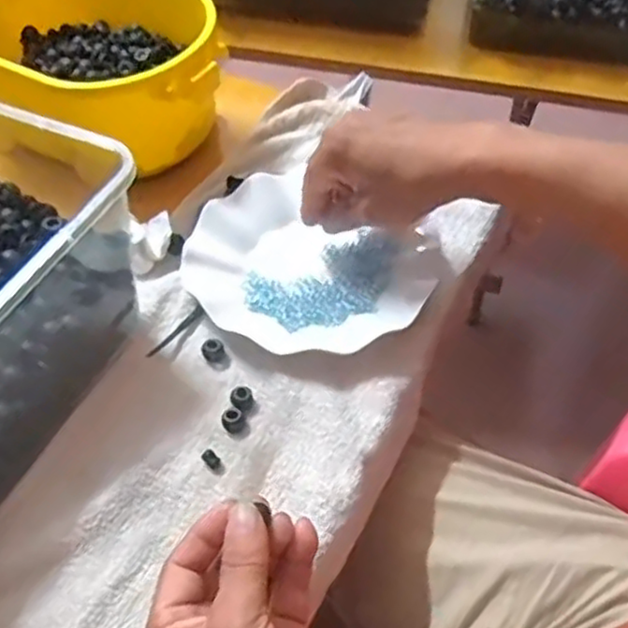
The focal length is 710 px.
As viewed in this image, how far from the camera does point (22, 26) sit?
693 millimetres

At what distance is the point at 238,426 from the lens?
466mm

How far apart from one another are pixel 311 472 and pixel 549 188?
0.229 m

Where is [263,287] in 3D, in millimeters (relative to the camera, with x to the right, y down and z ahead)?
(-37, -18, 530)

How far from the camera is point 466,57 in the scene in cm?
75.6

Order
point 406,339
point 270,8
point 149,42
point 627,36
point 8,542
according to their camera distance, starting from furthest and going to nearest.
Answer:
point 270,8 > point 627,36 > point 149,42 > point 406,339 > point 8,542

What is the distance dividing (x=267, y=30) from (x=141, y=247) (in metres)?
0.341

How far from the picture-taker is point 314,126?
0.664m

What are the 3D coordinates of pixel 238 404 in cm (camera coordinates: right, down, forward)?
(-5.0, 6.2, 47.0)

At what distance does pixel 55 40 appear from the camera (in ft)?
2.245

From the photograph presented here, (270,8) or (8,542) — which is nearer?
(8,542)

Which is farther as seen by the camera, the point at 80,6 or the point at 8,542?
the point at 80,6

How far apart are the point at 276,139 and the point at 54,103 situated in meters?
0.192

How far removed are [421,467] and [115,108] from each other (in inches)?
13.86

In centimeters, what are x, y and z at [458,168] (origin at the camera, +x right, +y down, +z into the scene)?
(9.1, -8.9, 45.3)

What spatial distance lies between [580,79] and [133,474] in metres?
0.582

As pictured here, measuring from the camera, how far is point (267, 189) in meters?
0.588

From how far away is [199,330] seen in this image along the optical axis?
0.516 metres

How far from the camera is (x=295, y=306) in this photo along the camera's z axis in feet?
1.707

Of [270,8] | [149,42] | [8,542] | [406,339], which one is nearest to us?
[8,542]

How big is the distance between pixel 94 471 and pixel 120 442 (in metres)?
0.025

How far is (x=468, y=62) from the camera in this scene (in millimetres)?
751

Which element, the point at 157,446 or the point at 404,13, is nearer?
the point at 157,446
